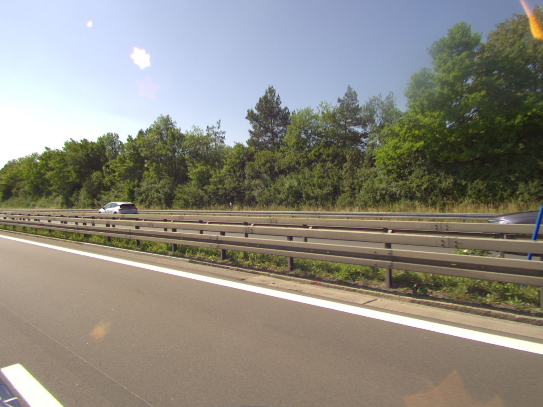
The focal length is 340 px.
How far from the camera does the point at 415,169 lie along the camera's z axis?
912 inches

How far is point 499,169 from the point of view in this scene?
20.9 meters

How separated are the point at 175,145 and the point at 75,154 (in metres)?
28.1

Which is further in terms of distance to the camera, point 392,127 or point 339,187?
point 339,187

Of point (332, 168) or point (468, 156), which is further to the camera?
point (332, 168)

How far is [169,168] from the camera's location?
142ft

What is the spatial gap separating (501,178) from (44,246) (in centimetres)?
2359

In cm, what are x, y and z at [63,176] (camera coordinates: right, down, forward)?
(-4214, -527, 6606)

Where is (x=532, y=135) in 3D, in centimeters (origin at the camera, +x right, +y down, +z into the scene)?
(1582, -403, 2158)

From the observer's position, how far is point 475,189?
2090 centimetres

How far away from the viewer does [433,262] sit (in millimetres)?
5107

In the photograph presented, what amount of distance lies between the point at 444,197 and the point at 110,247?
1966 cm

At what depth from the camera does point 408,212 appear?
22516 mm

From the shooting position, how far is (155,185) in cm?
4432

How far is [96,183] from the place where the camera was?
2067 inches

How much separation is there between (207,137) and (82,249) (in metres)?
30.3

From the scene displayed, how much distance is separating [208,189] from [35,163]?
5768 centimetres

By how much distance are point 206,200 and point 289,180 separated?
9877 millimetres

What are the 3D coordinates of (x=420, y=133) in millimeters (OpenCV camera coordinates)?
(10970, -5009, 25701)

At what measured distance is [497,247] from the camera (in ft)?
15.8

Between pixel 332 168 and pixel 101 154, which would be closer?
pixel 332 168

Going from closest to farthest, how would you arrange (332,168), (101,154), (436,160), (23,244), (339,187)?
1. (23,244)
2. (436,160)
3. (339,187)
4. (332,168)
5. (101,154)

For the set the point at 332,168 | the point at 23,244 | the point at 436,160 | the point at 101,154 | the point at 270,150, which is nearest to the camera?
the point at 23,244
